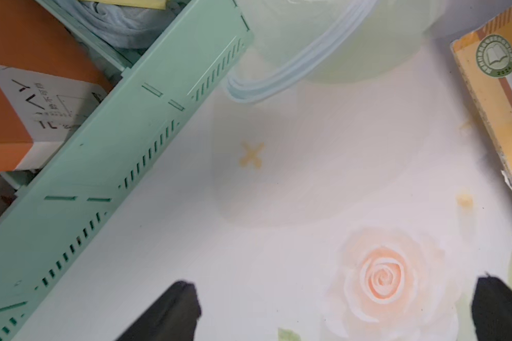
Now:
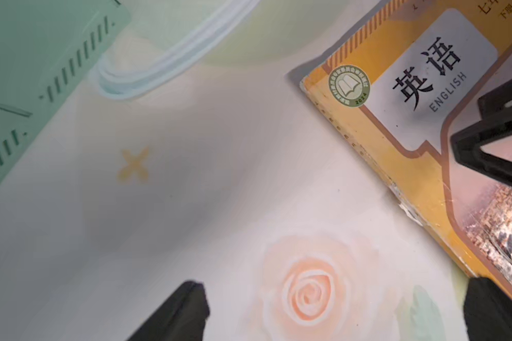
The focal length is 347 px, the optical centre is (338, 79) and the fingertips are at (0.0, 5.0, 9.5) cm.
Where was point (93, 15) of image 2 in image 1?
[232, 38]
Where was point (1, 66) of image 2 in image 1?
[178, 74]
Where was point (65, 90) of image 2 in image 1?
[205, 93]
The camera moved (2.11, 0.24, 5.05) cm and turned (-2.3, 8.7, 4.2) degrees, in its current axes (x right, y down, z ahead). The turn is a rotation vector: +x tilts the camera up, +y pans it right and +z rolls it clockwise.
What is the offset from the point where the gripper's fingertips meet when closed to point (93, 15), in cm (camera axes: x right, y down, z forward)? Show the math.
Same point in image 1: (232, 38)
Lens distortion: small
Corrected for the turn = (232, 38) rotated by (2.3, -8.7, -4.2) degrees = (167, 31)
Parallax in x = 167 - 93 = 74 px
Pixels from centre = 167 - 338 = -171 px
Depth = (focal length * move right - pixels from centre * move ahead) / parallax = (347 * 2.11 - (-171) * 5.05) / 74 = (732.17 - (-863.55)) / 74 = 1595.72 / 74 = 21.6 cm
Right of the camera ≈ -15.3 cm
Down from the camera ≈ -3.8 cm
Offset = (right, down, depth) - fingertips = (-15.3, -3.8, 21.6) - (0.0, 5.0, 9.5) = (-15.3, -8.8, 12.1) cm
Would the fingertips close on that exact spot? no
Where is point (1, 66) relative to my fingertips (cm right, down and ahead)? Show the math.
Same point in image 1: (178, 74)
Lens distortion: small
Corrected for the turn = (178, 74) rotated by (2.3, -8.7, -4.2) degrees = (108, 74)
Parallax in x = 108 - 1 = 107 px
Pixels from centre = 108 - 338 = -230 px
Depth = (focal length * move right - pixels from centre * move ahead) / parallax = (347 * 2.11 - (-230) * 5.05) / 107 = (732.17 - (-1161.5)) / 107 = 1893.67 / 107 = 17.7 cm
Right of the camera = (x - centre x) * depth / focal length = (1 - 338) * 17.7 / 347 = -17.2 cm
Down from the camera = (y - centre y) * depth / focal length = (66 - 79) * 17.7 / 347 = -0.7 cm
Offset = (right, down, depth) - fingertips = (-17.2, -0.7, 17.7) - (0.0, 5.0, 9.5) = (-17.2, -5.7, 8.2) cm
Would the fingertips close on that exact spot? no
